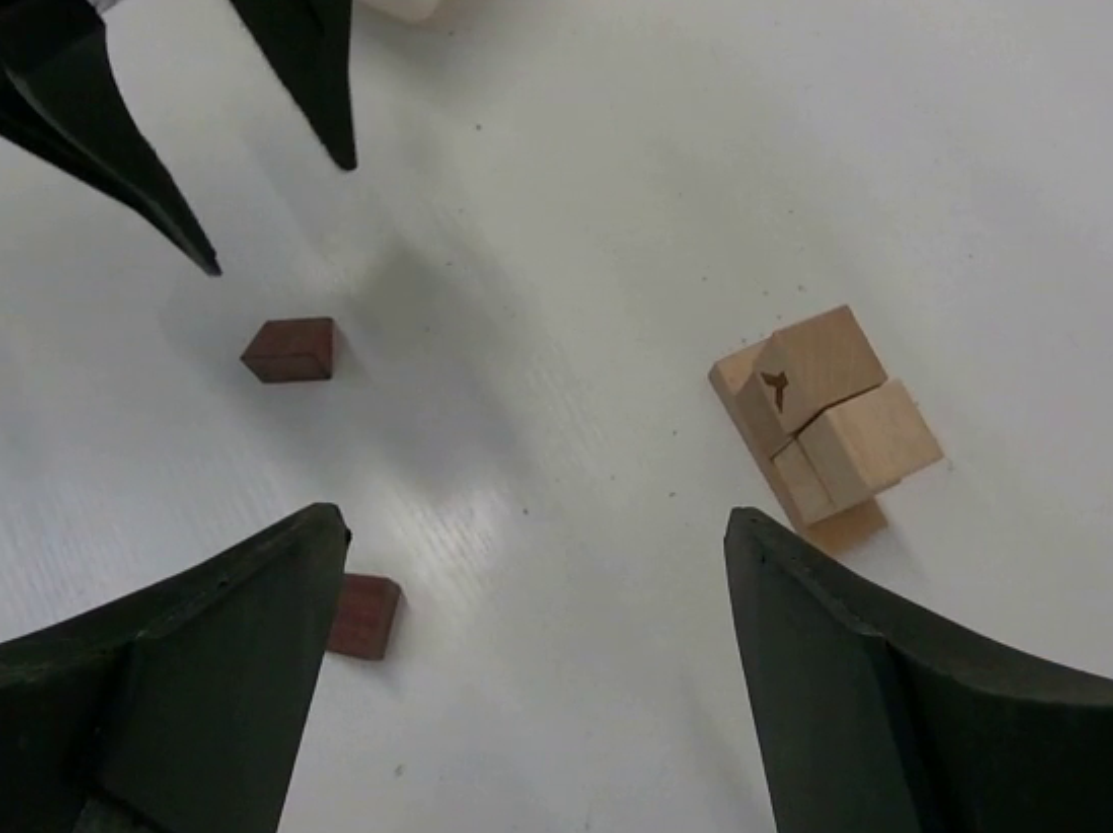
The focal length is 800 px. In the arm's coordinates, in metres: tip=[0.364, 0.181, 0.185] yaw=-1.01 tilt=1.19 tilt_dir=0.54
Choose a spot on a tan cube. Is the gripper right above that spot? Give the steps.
Tan cube: pixel (872, 438)
Spot straight below the gripper: (531, 609)
Gap right in the picture ≈ 0.110 m
Gap up in the picture ≈ 0.048 m
Picture right, in the arm's axes = (cos(yaw), sin(yaw)) = (cos(-1.01), sin(-1.01)) = (0.532, -0.847)
Picture up, in the arm's axes = (-sin(yaw), cos(yaw)) = (0.847, 0.532)
Move = gap right × picture right + gap up × picture up = 0.110 × (0.532, -0.847) + 0.048 × (0.847, 0.532) = (0.099, -0.068) m
New position = tip + move = (0.364, 0.181) + (0.099, -0.068) = (0.463, 0.113) m
Distance to move = √(0.099² + (-0.068)²) = 0.120 m
Lined up (within 0.02 m)? 0.120 ≥ 0.02, so no
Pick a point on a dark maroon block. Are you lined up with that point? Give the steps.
Dark maroon block: pixel (290, 351)
Spot straight below the gripper: (531, 609)
Gap right in the picture ≈ -0.099 m
Gap up in the picture ≈ 0.100 m
Picture right, in the arm's axes = (cos(yaw), sin(yaw)) = (cos(-1.01), sin(-1.01)) = (0.532, -0.847)
Picture up, in the arm's axes = (-sin(yaw), cos(yaw)) = (0.847, 0.532)
Move = gap right × picture right + gap up × picture up = -0.099 × (0.532, -0.847) + 0.100 × (0.847, 0.532) = (0.032, 0.137) m
New position = tip + move = (0.364, 0.181) + (0.032, 0.137) = (0.396, 0.318) m
Distance to move = √(0.032² + 0.137²) = 0.141 m
Lined up (within 0.02 m)? 0.141 ≥ 0.02, so no
